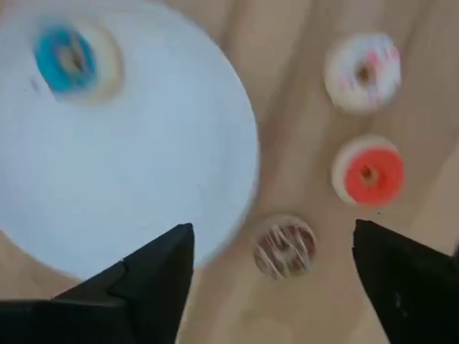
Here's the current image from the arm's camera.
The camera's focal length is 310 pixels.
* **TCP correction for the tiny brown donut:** 2.3 centimetres to the right, 7.9 centimetres down
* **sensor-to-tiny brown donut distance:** 24.0 centimetres
